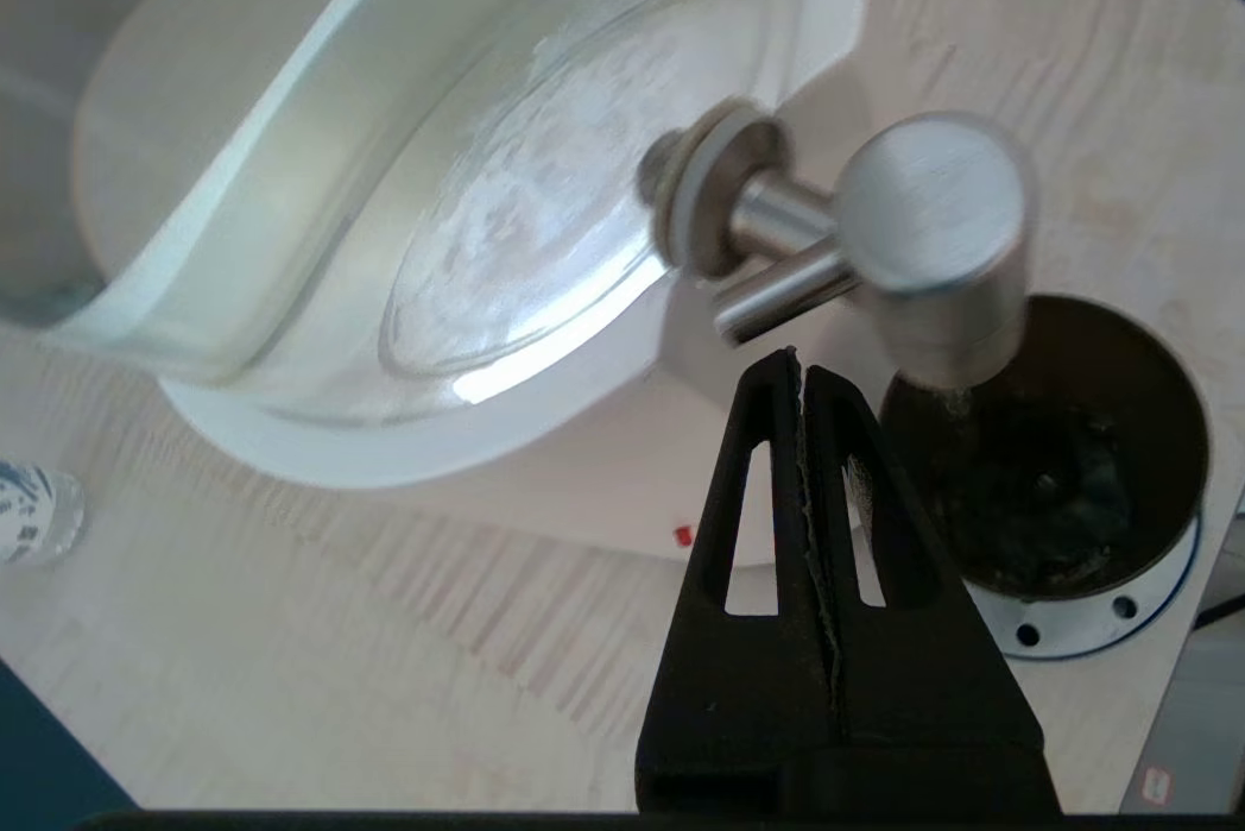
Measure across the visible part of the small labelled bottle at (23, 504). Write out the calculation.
Physical size: about 7.0 cm
Edge pixels: (23, 463), (23, 566)
Size in pixels = 566 - 463 = 103 px
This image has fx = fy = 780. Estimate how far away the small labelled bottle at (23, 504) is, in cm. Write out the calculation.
Depth = focal length * physical size / size in pixels = 780 * 7.0 / 103 = 53.0 cm
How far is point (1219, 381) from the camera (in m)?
0.327
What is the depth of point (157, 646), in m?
0.492
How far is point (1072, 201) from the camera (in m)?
0.368
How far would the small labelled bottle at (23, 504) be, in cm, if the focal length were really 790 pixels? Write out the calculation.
Depth = focal length * physical size / size in pixels = 790 * 7.0 / 103 = 53.7 cm
